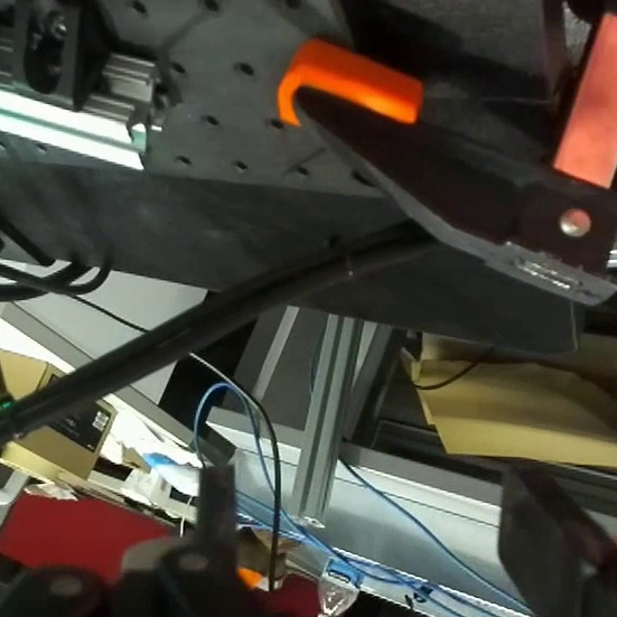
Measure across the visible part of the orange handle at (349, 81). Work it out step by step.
Physical size ≈ 3.7 cm
Opposite edges: (280, 83), (420, 80)
Apparent size = sqrt((420 - 280)^2 + (83 - 80)^2) = 140 px
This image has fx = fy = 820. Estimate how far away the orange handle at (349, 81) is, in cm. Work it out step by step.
Distance from the camera = focal length * physical size / apparent size = 820 * 3.7 / 140 = 21.7 cm
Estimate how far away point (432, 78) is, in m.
0.228
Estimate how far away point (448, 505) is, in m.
1.088
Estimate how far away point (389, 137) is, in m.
0.221
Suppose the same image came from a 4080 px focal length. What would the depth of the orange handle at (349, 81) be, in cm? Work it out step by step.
Distance from the camera = focal length * physical size / apparent size = 4080 * 3.7 / 140 = 107.8 cm
